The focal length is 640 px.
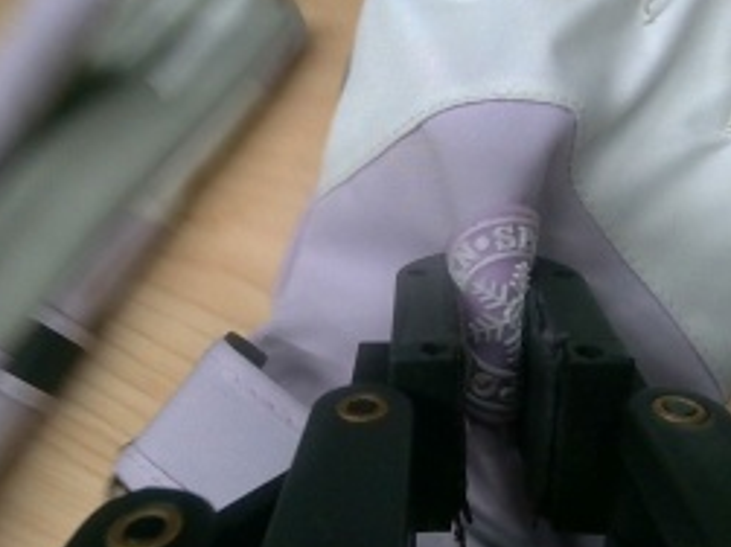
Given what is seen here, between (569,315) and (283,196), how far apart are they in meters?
0.148

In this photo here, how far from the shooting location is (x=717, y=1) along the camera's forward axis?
0.095 metres

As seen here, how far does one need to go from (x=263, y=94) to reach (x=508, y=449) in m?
0.178

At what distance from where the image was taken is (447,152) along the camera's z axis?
9.5 cm

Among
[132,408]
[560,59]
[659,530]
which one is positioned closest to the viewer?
[659,530]

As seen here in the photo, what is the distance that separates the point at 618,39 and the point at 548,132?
2.2 cm

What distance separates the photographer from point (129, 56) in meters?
0.243

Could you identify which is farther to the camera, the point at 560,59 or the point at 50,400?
the point at 50,400

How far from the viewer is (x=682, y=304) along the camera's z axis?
4.21 inches

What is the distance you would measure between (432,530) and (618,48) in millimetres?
77

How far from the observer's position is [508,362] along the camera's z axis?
91 mm

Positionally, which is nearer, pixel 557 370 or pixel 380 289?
pixel 557 370

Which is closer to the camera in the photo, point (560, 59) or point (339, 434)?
point (339, 434)

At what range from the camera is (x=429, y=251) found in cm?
11.4

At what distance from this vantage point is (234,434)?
11.6 centimetres

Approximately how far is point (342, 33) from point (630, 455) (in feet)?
0.726

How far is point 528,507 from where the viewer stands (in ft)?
0.287

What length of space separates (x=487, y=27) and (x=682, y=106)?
0.119 ft

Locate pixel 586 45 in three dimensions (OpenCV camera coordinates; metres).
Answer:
(0.033, -0.035, 0.093)

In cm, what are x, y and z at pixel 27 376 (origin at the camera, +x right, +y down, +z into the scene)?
(-9.4, 2.9, 18.6)

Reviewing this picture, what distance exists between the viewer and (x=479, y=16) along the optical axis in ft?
0.323

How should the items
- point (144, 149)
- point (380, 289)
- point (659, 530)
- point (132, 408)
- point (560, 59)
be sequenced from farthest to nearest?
point (144, 149) → point (132, 408) → point (380, 289) → point (560, 59) → point (659, 530)

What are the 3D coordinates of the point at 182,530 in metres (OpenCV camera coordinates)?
(-0.016, 0.023, 0.057)
